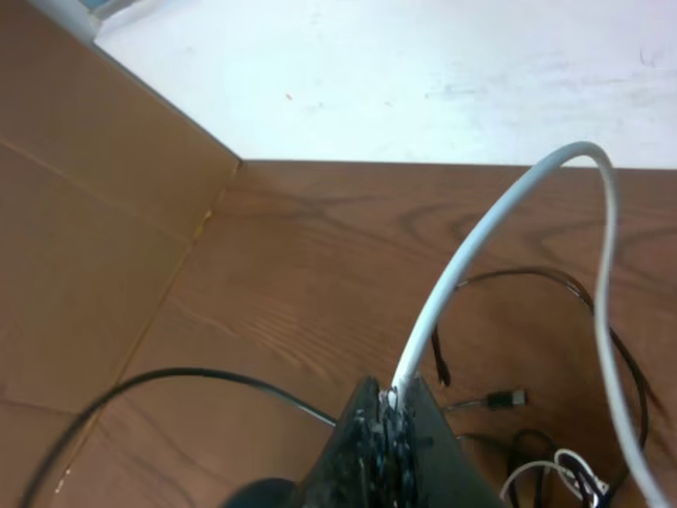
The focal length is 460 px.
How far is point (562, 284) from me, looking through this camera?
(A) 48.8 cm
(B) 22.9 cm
(A)

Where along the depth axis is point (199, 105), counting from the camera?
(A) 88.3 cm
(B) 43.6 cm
(A)

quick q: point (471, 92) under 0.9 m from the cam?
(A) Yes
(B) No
(A)

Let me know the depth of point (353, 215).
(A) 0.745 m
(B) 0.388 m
(A)

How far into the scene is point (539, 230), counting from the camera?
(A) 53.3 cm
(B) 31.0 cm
(A)

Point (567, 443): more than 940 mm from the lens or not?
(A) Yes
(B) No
(B)

